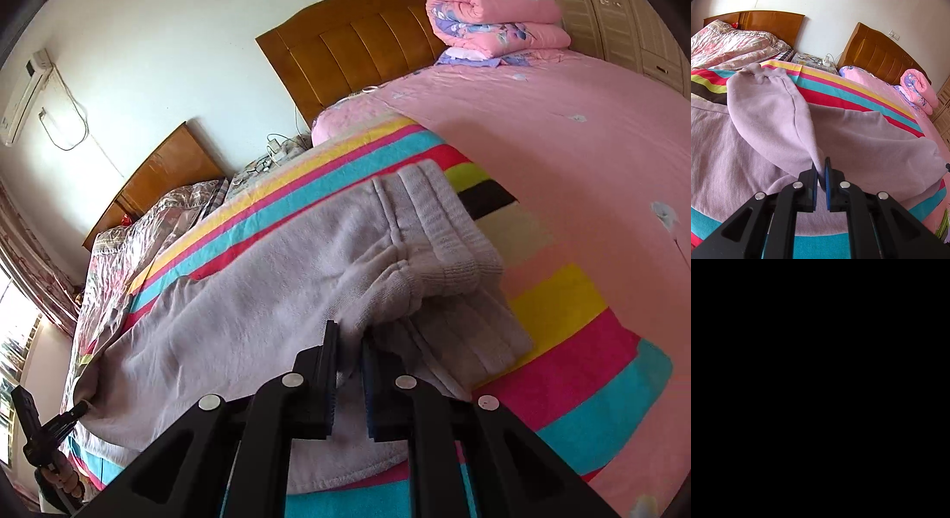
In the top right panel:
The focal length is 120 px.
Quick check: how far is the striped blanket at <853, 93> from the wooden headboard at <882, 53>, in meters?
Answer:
Around 1.313 m.
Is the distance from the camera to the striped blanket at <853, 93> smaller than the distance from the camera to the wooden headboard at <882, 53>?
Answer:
Yes.
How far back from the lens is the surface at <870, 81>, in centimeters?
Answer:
Around 104.8 cm.
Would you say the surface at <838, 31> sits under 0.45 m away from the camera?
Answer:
No.
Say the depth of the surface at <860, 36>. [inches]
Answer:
Around 42.4 in.
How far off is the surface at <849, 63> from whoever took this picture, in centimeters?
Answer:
Around 131.3 cm.
